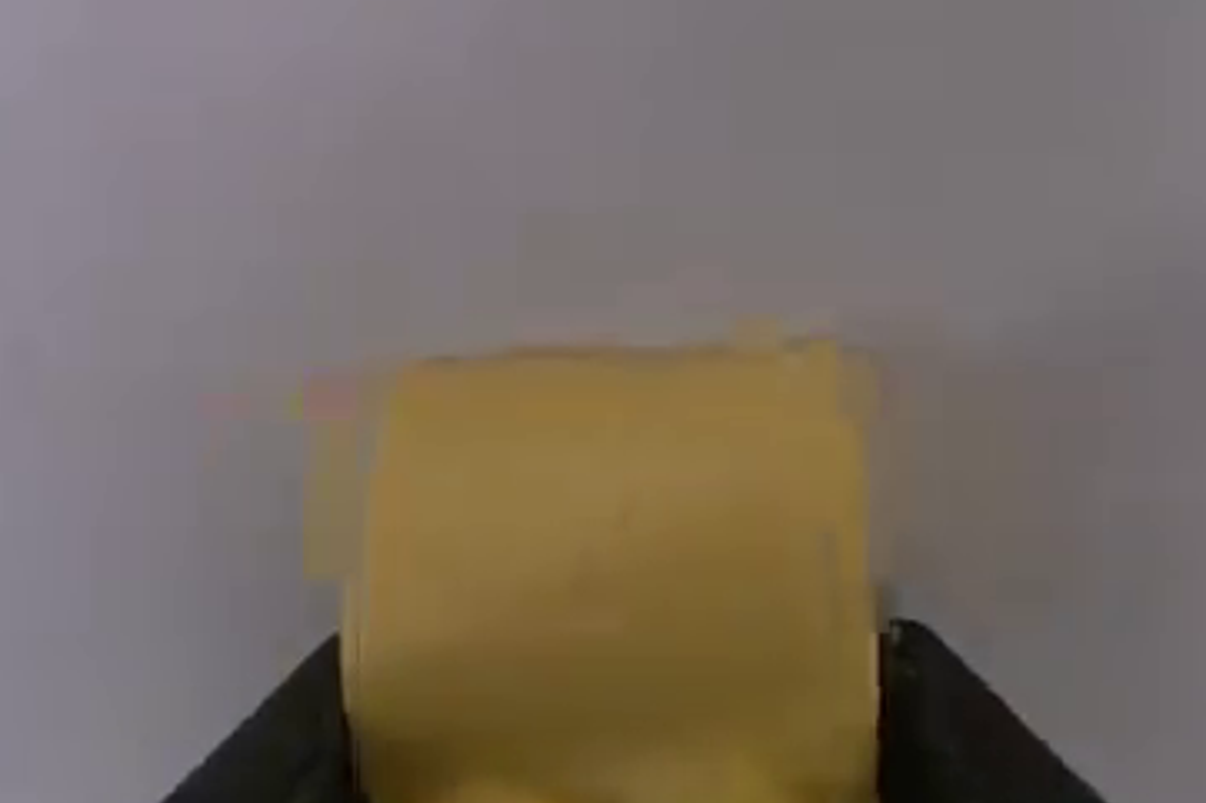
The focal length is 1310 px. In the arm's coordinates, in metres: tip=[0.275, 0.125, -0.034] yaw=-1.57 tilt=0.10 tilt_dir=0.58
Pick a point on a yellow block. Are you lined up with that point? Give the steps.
Yellow block: at (617, 558)
Where the gripper would land: (636, 701)
Offset right in the picture ≈ 0.000 m
Offset up in the picture ≈ 0.022 m
Picture right, in the arm's axes = (cos(yaw), sin(yaw)) = (cos(-1.57), sin(-1.57)) = (0.001, -1.000)
Picture up, in the arm's axes = (-sin(yaw), cos(yaw)) = (1.000, 0.001)
Move = offset right · picture right + offset up · picture up = 0.000 · (0.001, -1.000) + 0.022 · (1.000, 0.001) = (0.022, 0.000) m
Goal = tip + move = (0.275, 0.125) + (0.022, 0.000) = (0.297, 0.125) m
Length of the move = √(0.022² + 0.000²) = 0.022 m
Lined up (within 0.02 m)? 0.022 ≥ 0.02, so no
